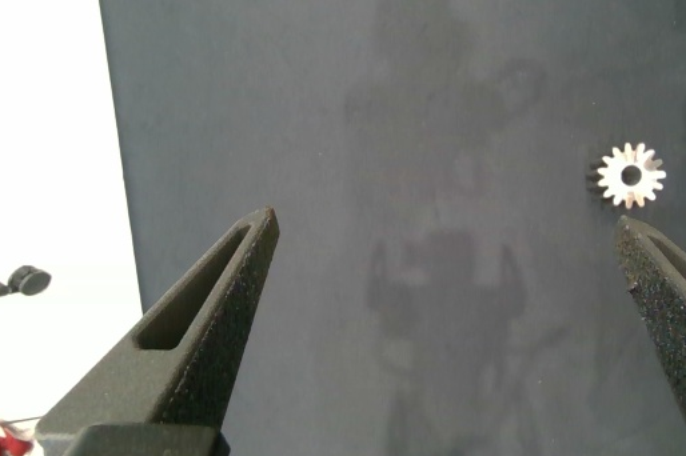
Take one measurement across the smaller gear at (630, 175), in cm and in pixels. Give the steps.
Actual span ≈ 4.7 cm
Edges: (603, 190), (658, 160)
Apparent span = √((658 − 603)² + (190 − 160)²) = 63 px
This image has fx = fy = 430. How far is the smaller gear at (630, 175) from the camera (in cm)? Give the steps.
Depth = focal length × actual span / apparent span = 430 × 4.7 / 63 = 32.1 cm
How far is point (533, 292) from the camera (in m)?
0.375
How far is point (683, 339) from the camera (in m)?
0.091
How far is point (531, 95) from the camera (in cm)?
36.6
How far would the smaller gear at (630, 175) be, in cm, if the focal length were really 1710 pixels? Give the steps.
Depth = focal length × actual span / apparent span = 1710 × 4.7 / 63 = 127.6 cm
